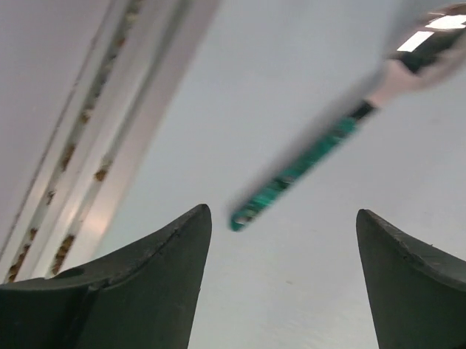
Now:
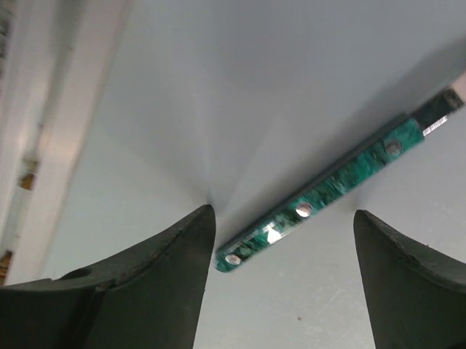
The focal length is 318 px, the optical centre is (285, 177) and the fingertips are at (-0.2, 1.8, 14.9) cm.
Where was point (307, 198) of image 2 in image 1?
[290, 170]
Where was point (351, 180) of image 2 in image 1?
[318, 157]
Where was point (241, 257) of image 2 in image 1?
[247, 218]
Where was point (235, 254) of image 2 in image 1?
[242, 216]
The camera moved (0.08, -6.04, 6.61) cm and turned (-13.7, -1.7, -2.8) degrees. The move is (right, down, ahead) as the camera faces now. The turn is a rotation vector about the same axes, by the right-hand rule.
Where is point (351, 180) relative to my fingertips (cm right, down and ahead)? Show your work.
Same point in image 1: (318, 157)
Lens distortion: small
Without the rotation = (318, 157) rotated by (13.7, 1.7, 2.8) degrees = (332, 80)
Parallax in y = 80 − 180 = -100 px
Pixels from centre = 80 − 177 = -97 px
Depth = (focal length × move down − pixels from centre × move ahead) ÷ parallax = (318 × (-6.04) − (-97) × 6.61) ÷ (-100) = (-1920.72 − (-641.17)) ÷ (-100) = -1279.55 ÷ (-100) = 12.8 cm
Right of the camera = (x − centre x) × depth ÷ focal length = (351 − 285) × 12.8 ÷ 318 = 2.7 cm
Down from the camera = (y − centre y) × depth ÷ focal length = (180 − 177) × 12.8 ÷ 318 = 0.1 cm
Offset = (right, down, depth) − fingertips = (2.7, 0.1, 12.8) − (-0.2, 1.8, 14.9) = (2.9, -1.7, -2.1) cm
Is that point where the fingertips would close? no
